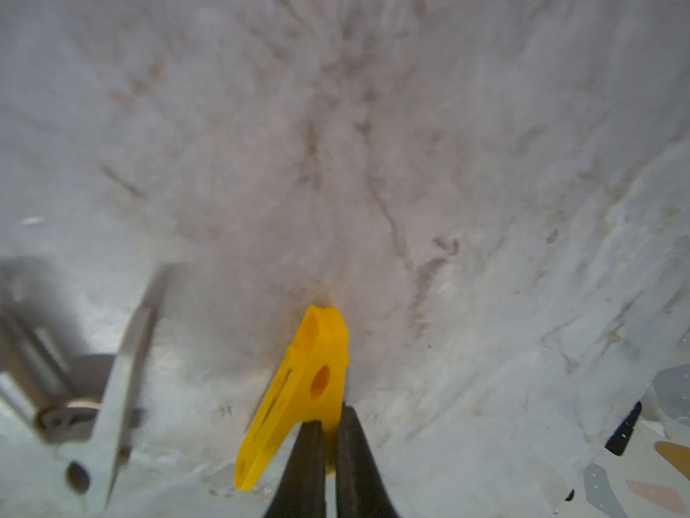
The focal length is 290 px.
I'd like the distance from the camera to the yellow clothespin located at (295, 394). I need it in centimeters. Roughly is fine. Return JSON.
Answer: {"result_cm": 8}
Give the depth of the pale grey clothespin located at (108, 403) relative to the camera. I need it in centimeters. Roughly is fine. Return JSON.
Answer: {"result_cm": 6}
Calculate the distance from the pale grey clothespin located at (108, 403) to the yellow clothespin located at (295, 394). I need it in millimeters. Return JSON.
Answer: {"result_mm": 41}
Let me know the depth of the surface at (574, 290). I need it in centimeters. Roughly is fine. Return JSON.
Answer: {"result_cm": 11}
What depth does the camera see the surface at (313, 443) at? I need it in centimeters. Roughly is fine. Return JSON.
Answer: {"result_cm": 8}
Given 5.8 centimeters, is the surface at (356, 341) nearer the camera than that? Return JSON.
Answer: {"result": false}
